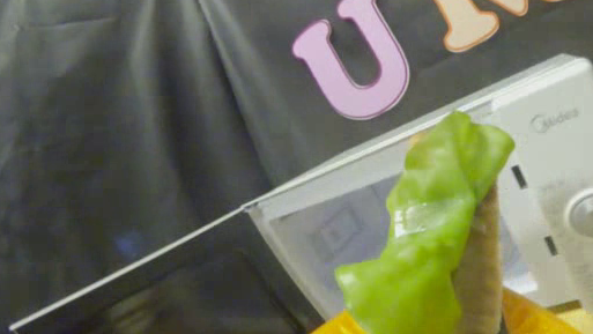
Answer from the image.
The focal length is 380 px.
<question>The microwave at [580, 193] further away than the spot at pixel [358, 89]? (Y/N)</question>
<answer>N.</answer>
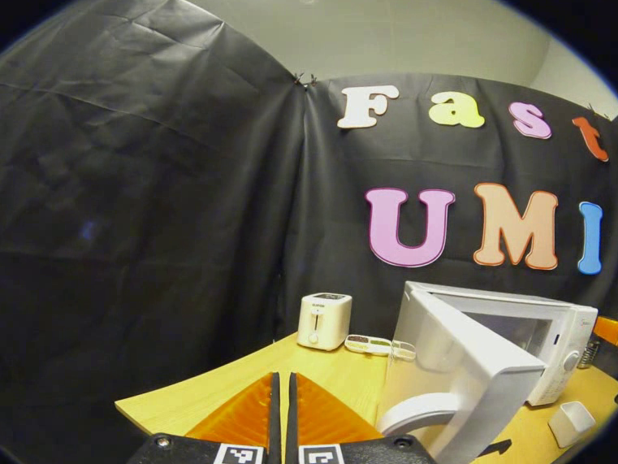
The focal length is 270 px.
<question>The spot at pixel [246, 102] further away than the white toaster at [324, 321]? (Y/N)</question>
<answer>Y.</answer>
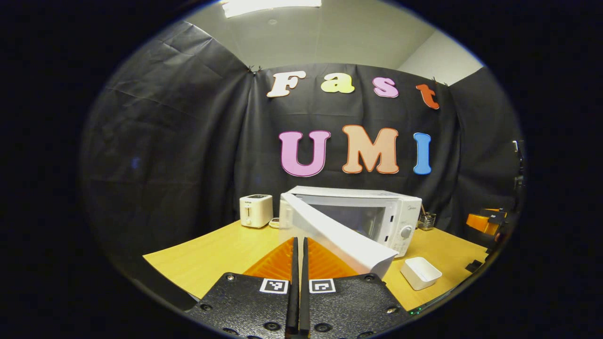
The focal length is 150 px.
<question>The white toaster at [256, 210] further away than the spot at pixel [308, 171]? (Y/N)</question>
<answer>N.</answer>
